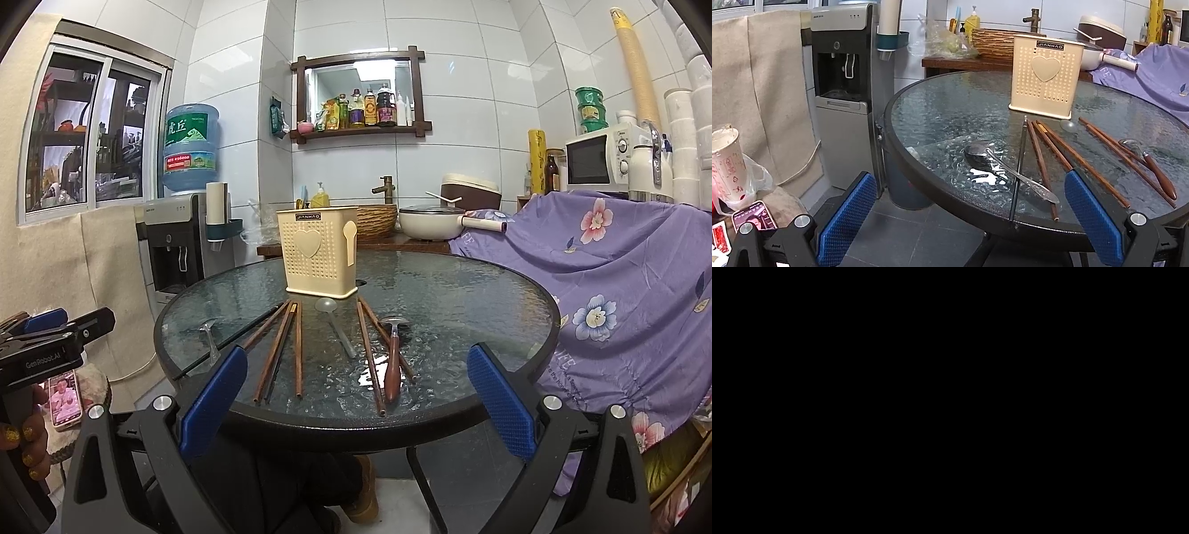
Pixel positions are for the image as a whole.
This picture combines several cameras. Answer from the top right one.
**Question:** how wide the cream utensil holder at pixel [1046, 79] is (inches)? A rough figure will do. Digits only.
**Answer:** 5

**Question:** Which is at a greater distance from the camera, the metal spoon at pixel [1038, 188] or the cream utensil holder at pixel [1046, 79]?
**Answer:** cream utensil holder

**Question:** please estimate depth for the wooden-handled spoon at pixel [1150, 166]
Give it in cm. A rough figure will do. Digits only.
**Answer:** 26

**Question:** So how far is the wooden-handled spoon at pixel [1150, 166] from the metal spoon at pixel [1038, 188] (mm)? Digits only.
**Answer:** 195

